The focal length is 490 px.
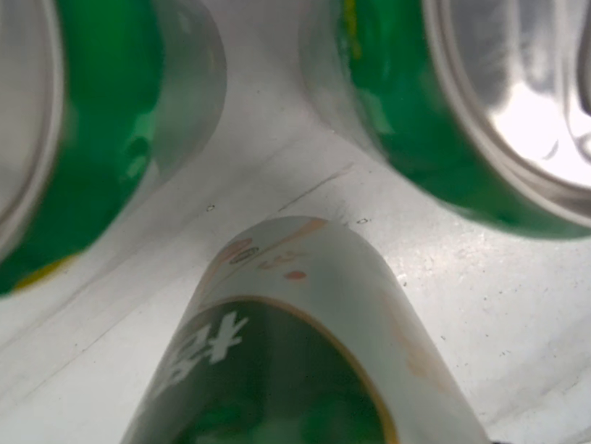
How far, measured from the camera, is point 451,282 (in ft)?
0.601

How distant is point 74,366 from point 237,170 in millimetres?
93

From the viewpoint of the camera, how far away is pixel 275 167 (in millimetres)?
165

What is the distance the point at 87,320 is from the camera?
17.5 cm

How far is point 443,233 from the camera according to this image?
17.8cm

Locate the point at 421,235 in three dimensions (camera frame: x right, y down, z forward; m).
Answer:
(0.045, 0.004, 0.177)

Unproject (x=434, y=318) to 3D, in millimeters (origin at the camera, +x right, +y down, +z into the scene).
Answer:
(51, 33, 187)

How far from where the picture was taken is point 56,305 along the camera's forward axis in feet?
0.564

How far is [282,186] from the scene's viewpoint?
0.549 ft

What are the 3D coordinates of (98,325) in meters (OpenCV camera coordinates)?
(-0.072, 0.035, 0.175)

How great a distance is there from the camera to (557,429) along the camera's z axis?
0.205 metres

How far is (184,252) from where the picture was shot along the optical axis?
171mm

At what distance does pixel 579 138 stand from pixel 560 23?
0.040 ft

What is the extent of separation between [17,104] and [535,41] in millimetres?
56

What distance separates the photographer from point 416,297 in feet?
0.602

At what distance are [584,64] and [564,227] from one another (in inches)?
0.71
